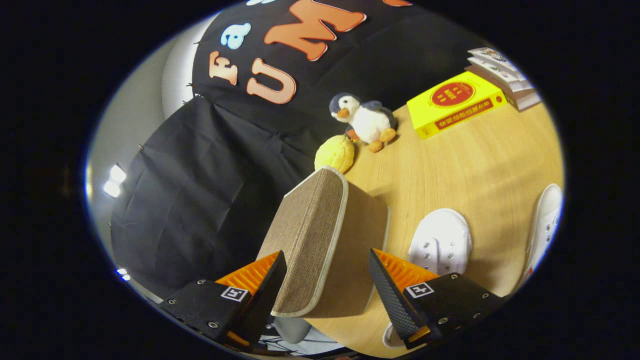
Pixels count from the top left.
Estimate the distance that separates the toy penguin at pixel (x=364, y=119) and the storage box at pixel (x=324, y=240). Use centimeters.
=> about 39.8 cm
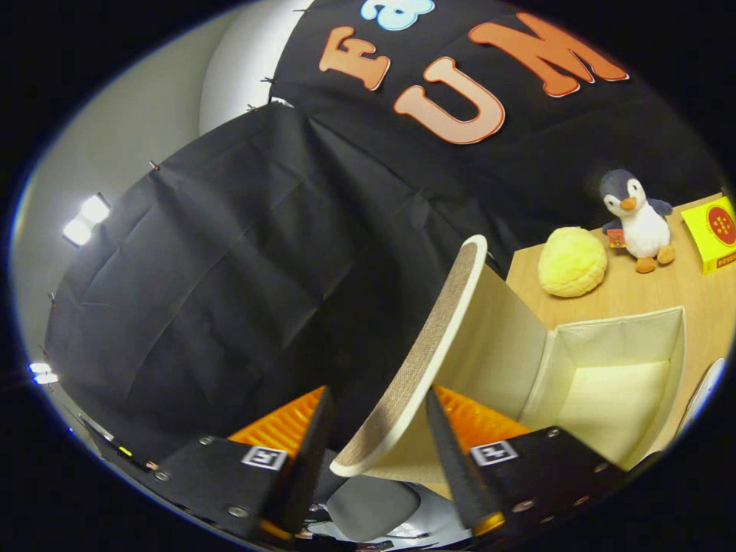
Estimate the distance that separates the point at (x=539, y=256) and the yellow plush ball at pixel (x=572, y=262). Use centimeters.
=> about 32.4 cm
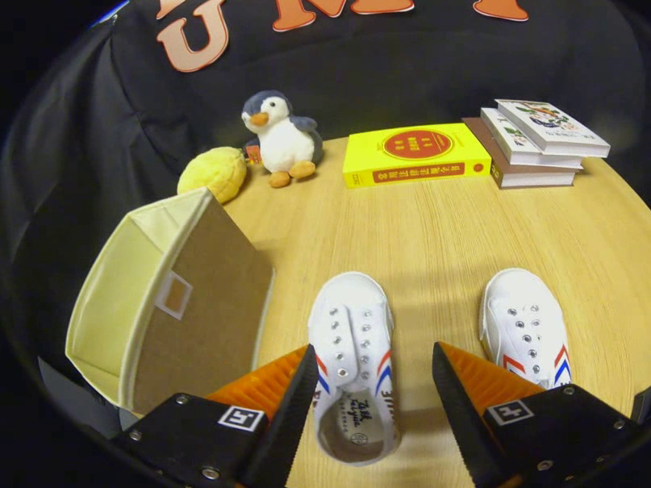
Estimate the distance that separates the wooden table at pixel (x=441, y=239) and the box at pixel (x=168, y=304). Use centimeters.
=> about 32.6 cm
